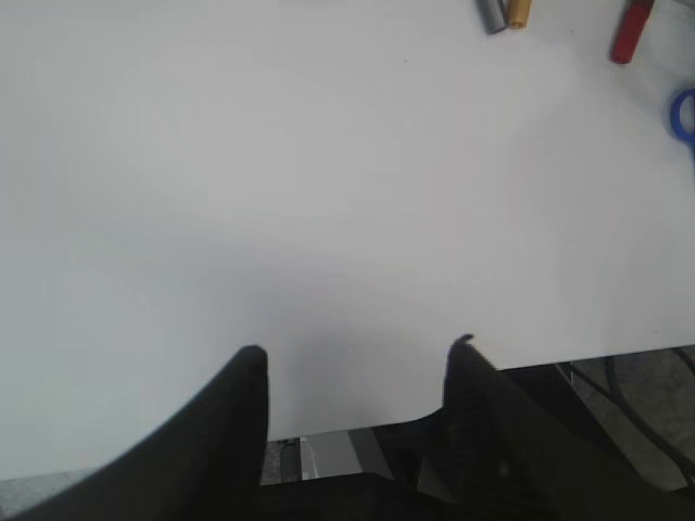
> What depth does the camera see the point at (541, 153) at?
Seen from the camera, the point at (541, 153) lies at a depth of 34.0 cm.
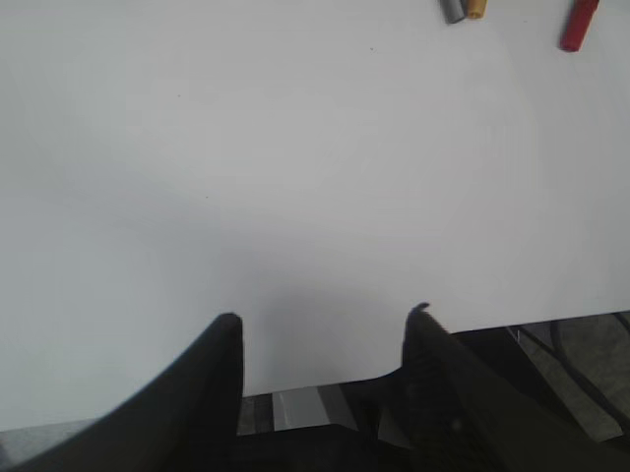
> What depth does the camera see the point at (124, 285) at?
Seen from the camera, the point at (124, 285) lies at a depth of 30.4 cm.
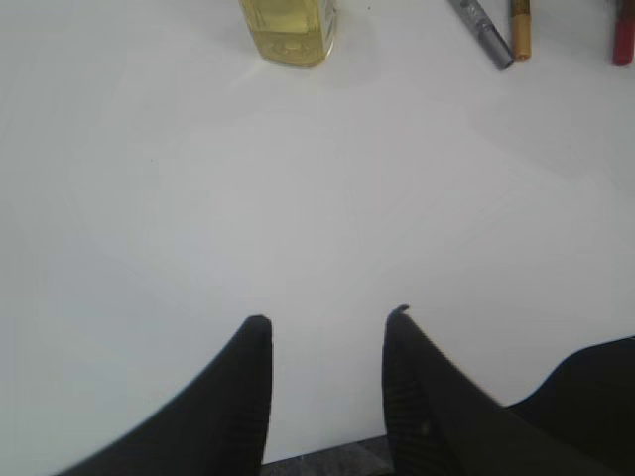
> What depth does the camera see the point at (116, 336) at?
Seen from the camera, the point at (116, 336) lies at a depth of 36.3 cm.
